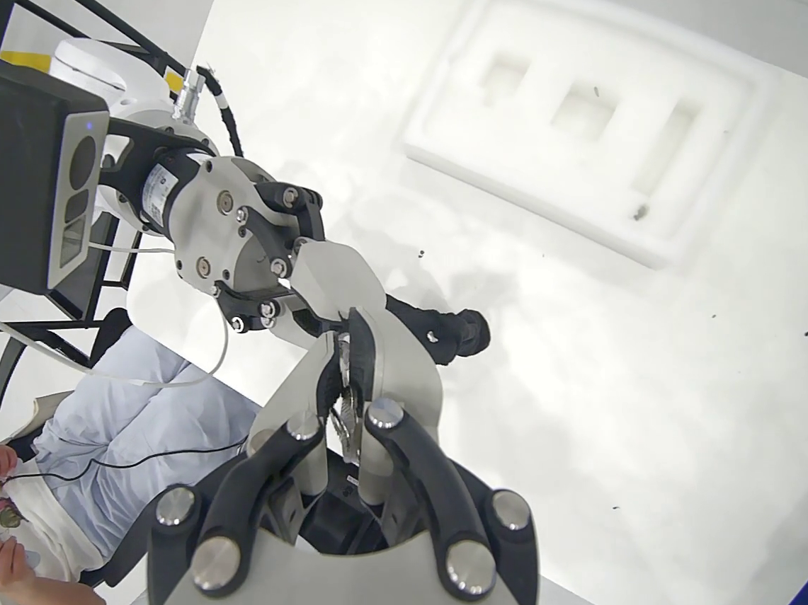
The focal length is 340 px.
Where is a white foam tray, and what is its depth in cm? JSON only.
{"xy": [585, 127], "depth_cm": 32.1}
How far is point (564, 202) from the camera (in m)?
0.328
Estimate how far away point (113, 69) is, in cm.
20.5
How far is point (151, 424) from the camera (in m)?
0.660
